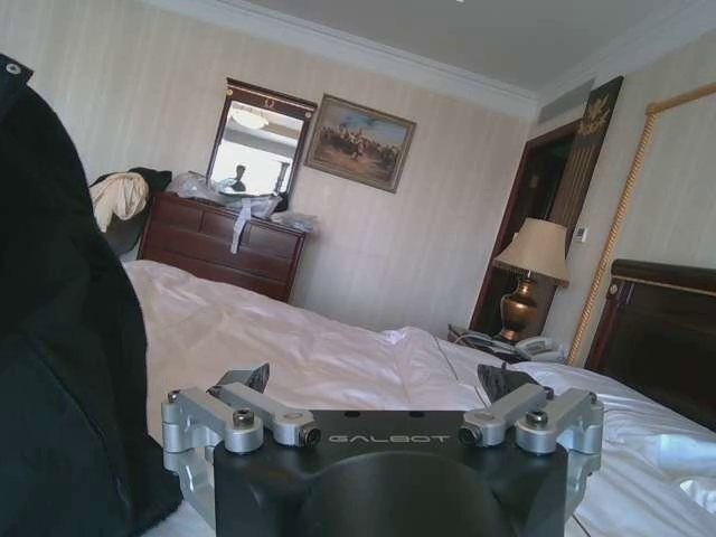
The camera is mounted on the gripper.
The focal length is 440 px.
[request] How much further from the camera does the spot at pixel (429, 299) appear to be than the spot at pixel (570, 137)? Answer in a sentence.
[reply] The range offset of the spot at pixel (429, 299) beyond the spot at pixel (570, 137) is 0.80m.
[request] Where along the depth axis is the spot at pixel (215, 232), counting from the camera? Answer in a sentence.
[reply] In this image, the depth of the spot at pixel (215, 232) is roughly 3.24m.
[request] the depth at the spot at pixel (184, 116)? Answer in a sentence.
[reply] From the lens, the spot at pixel (184, 116) is about 3.63m away.
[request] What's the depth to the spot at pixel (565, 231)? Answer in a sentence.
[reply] The spot at pixel (565, 231) has a depth from the camera of 2.43m.
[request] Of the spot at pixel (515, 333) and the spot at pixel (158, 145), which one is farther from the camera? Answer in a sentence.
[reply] Of the pair the spot at pixel (158, 145) and the spot at pixel (515, 333), the one farther out is the spot at pixel (158, 145).
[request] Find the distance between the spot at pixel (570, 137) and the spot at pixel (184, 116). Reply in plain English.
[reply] Straight-line distance, the spot at pixel (570, 137) to the spot at pixel (184, 116): 3.02m.
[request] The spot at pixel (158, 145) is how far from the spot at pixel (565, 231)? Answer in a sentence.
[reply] Measured in 3D, the distance from the spot at pixel (565, 231) to the spot at pixel (158, 145) is 3.18m.
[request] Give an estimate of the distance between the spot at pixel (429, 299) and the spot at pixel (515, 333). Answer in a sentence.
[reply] The straight-line distance between the spot at pixel (429, 299) and the spot at pixel (515, 333) is 1.36m.
